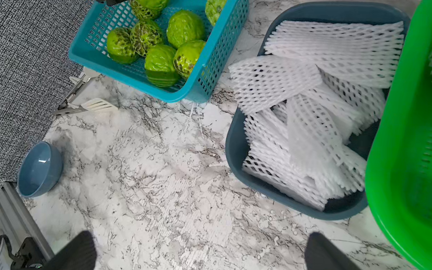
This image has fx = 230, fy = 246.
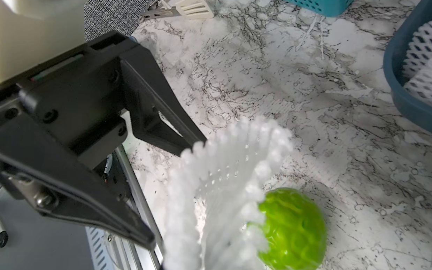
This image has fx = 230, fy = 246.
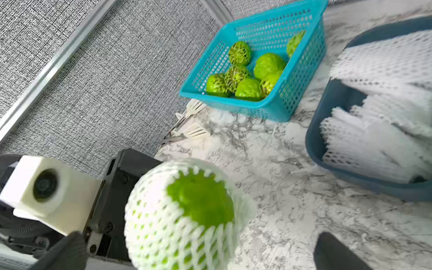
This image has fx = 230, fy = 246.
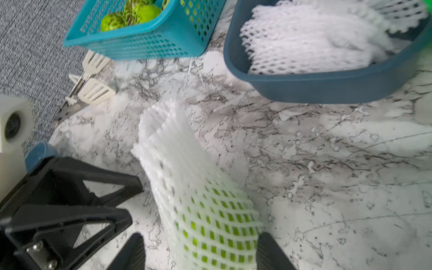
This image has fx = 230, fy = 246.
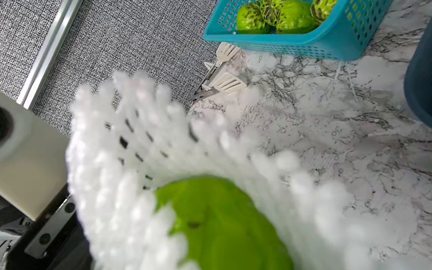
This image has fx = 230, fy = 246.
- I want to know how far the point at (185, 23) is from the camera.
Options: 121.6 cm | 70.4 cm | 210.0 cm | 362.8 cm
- 70.4 cm
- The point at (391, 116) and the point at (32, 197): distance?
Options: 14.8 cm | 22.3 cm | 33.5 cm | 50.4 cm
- 33.5 cm
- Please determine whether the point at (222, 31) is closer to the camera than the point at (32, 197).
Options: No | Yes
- No
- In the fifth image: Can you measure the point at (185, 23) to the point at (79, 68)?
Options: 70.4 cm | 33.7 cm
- 33.7 cm
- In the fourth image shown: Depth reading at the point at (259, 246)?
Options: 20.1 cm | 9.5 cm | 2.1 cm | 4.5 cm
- 9.5 cm
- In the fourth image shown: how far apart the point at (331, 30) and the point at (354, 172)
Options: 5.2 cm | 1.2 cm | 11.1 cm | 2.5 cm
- 11.1 cm
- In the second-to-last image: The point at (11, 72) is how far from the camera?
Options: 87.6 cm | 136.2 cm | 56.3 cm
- 56.3 cm
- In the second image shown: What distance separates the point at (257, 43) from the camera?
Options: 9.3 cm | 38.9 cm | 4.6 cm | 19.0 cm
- 38.9 cm
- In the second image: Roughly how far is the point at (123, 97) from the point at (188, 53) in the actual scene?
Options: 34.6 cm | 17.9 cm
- 34.6 cm
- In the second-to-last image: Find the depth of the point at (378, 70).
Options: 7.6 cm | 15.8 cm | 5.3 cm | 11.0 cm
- 15.8 cm
